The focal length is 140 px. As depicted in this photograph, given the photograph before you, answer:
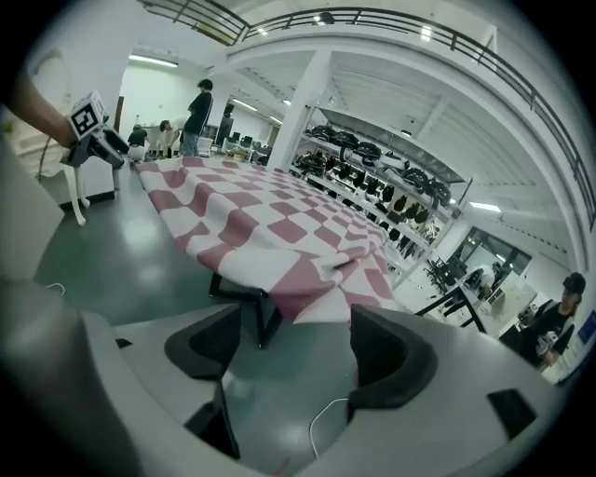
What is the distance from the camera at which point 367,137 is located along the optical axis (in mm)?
1640

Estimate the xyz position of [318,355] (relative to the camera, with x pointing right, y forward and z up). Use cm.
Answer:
(14.6, 74.7, -78.4)

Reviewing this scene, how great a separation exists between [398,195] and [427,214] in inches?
19.68

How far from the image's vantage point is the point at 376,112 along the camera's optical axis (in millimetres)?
2224

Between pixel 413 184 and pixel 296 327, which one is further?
pixel 413 184

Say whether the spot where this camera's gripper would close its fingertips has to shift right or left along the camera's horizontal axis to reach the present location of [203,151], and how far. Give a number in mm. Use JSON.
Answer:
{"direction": "left", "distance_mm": 2719}

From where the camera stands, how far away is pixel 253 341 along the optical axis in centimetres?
69.4

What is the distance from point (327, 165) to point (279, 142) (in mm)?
811

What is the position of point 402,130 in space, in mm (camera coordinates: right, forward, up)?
(2012, 1943, 1959)

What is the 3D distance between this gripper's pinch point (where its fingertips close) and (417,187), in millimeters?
1599

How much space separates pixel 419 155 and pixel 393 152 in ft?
1.490

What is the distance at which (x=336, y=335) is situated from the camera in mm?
907

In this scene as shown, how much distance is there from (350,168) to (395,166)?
808 millimetres

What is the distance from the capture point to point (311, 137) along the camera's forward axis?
1.473 meters

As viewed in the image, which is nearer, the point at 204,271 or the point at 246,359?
the point at 246,359

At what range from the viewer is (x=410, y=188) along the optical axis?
3.729ft

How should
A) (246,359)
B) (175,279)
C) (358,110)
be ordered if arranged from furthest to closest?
(358,110) > (175,279) > (246,359)

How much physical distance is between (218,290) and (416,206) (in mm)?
2410

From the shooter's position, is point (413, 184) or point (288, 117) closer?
point (413, 184)

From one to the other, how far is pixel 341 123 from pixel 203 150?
3.865m

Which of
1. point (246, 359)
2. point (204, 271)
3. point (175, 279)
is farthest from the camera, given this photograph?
point (204, 271)

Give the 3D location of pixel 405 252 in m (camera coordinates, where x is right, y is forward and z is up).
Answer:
(1.649, 1.825, -0.281)

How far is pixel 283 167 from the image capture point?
1.729m

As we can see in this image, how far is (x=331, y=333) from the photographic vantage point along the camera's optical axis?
0.910 meters

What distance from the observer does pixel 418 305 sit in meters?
2.099

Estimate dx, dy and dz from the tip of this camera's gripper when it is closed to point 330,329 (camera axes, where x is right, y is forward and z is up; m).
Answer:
(0.262, 0.835, -0.666)

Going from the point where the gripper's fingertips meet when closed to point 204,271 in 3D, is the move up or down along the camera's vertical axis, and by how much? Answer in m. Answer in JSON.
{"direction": "down", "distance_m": 0.216}
